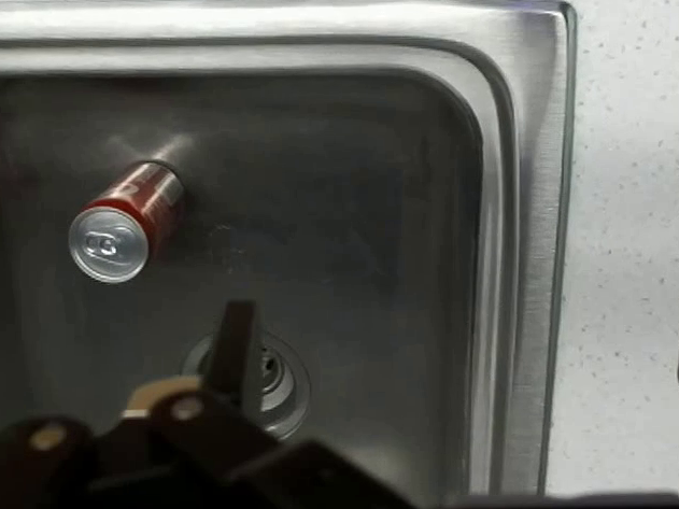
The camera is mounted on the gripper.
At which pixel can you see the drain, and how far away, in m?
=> 282,386, 0.677 m
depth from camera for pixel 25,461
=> 0.102 m
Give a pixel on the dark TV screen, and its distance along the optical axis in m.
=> I can't find the dark TV screen in this picture.
